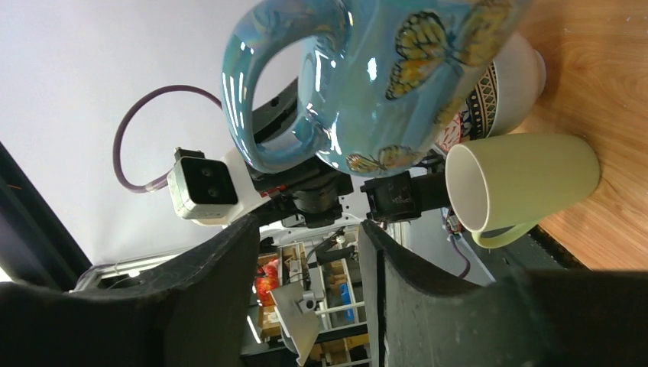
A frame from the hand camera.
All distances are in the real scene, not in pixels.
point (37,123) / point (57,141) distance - 5.2 centimetres
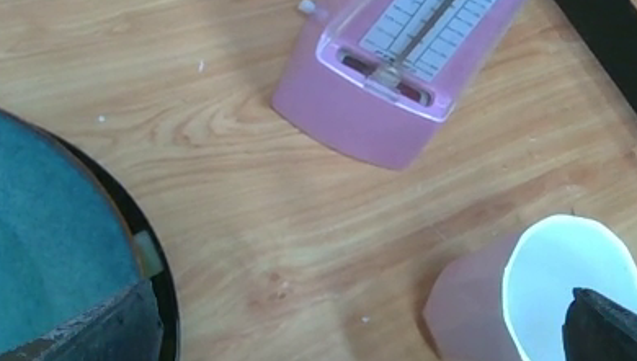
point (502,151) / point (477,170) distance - 2.4 centimetres
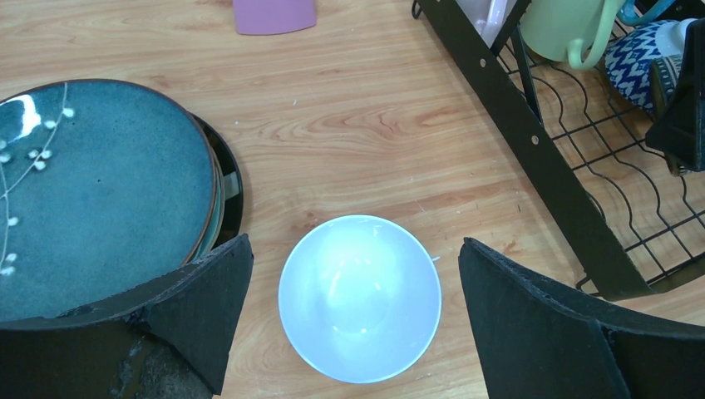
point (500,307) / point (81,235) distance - 31.1 centimetres
